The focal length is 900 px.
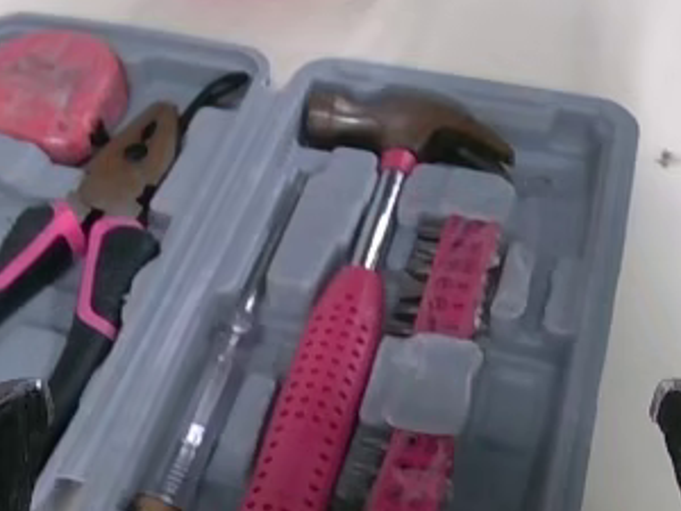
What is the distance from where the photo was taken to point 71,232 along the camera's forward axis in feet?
0.944

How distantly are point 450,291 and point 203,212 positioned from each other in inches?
3.30

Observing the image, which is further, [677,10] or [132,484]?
[677,10]

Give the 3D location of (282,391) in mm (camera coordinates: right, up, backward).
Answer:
(-17, -38, -252)

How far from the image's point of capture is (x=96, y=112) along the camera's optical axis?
326 mm

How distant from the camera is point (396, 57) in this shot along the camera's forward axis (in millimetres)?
371

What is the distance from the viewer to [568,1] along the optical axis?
39.5 cm

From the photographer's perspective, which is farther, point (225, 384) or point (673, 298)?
point (673, 298)

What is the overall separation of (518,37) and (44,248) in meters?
0.210

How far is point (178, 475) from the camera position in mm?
236

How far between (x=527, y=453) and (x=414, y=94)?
5.61 inches

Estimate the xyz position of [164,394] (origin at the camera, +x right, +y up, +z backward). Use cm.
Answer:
(-4.9, -3.9, -24.8)

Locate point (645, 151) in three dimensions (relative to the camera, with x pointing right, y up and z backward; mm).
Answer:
(109, 37, -336)

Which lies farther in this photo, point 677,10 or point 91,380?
point 677,10

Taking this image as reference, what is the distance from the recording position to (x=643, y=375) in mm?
270

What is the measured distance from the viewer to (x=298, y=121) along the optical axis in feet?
1.061

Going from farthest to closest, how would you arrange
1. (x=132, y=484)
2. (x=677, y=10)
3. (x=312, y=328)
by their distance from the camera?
(x=677, y=10) → (x=312, y=328) → (x=132, y=484)

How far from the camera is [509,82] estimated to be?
32.7 cm

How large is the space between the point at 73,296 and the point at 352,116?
11.5 centimetres

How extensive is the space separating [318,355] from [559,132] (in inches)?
4.99

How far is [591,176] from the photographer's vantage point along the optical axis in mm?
310

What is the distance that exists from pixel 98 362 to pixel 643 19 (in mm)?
265

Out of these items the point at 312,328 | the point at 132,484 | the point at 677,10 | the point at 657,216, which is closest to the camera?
the point at 132,484
